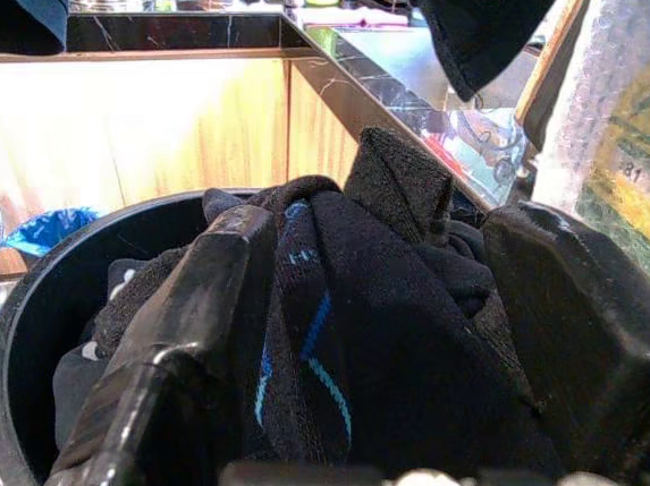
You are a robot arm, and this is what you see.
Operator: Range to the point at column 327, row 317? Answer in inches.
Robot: Somewhere near 5.2 in.
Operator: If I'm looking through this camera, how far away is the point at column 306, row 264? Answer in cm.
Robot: Estimated at 14.3 cm.
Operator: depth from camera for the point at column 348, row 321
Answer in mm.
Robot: The depth is 135 mm.
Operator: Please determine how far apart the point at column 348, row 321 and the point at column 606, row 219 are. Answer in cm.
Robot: It's about 15.1 cm.
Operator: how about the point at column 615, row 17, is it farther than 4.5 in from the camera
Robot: Yep.
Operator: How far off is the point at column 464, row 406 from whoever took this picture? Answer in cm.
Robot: The point at column 464, row 406 sits about 12.1 cm away.
